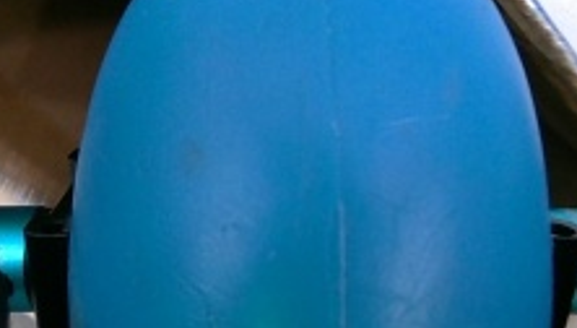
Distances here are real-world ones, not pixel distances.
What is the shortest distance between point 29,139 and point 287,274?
9.7 cm

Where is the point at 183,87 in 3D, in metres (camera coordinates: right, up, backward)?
(-0.013, 0.009, -0.068)

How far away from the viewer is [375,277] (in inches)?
2.48

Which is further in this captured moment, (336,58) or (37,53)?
(37,53)

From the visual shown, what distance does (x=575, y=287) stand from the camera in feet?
0.29

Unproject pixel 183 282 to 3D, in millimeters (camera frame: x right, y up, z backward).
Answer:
(-12, -13, -63)

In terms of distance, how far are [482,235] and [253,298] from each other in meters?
0.03

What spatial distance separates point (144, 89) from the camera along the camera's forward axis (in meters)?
0.07

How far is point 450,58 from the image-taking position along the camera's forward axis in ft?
0.24

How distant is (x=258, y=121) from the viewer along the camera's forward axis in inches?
2.59

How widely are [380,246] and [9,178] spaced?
0.310 ft

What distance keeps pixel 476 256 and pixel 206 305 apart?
3.1cm

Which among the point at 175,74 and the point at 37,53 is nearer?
the point at 175,74

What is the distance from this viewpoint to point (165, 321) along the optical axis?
6.2 cm

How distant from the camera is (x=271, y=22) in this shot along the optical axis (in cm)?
7.0

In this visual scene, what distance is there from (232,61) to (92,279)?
0.03 metres

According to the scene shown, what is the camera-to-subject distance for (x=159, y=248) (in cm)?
6.4

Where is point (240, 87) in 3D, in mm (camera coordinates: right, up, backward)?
(-6, 9, -67)

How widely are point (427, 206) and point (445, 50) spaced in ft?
0.07

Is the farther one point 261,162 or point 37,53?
point 37,53

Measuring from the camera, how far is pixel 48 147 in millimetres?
137
